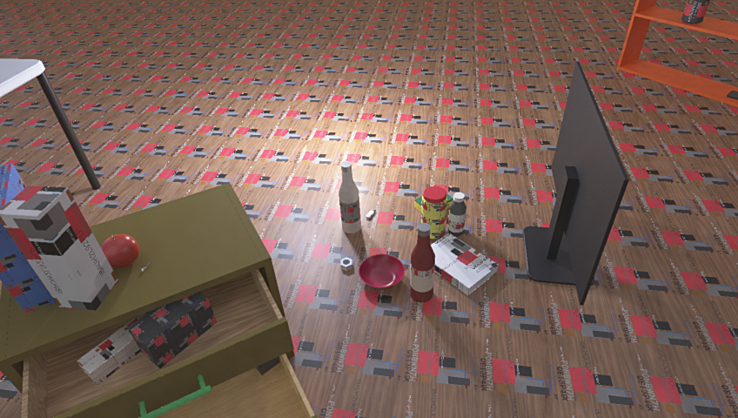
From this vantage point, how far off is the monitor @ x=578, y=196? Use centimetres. 113.0
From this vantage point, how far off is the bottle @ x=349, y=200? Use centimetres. 136.1
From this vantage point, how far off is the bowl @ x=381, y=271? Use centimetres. 130.4
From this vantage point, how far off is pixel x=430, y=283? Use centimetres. 118.0
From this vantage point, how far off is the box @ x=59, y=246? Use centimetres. 73.4
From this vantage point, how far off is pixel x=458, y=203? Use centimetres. 134.2
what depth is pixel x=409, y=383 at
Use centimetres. 104.0
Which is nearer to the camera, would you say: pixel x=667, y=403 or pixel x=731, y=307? pixel x=667, y=403
